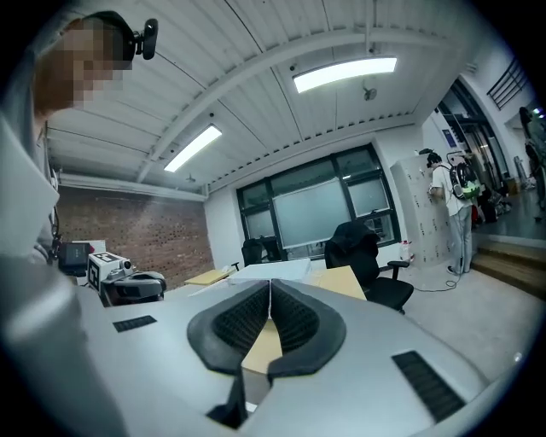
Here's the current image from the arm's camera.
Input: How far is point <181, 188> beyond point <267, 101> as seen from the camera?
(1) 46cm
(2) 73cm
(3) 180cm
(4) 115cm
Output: (3) 180cm
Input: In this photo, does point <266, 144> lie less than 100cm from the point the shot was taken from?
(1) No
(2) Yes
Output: (1) No
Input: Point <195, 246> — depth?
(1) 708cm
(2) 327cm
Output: (2) 327cm
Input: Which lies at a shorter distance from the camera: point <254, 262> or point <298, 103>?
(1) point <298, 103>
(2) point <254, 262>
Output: (1) point <298, 103>
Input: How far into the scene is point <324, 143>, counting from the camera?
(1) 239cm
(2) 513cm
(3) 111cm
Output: (1) 239cm
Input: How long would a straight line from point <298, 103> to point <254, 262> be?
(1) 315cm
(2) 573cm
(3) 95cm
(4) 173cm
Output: (1) 315cm
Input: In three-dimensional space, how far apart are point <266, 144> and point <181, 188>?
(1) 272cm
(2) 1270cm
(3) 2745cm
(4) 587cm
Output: (1) 272cm
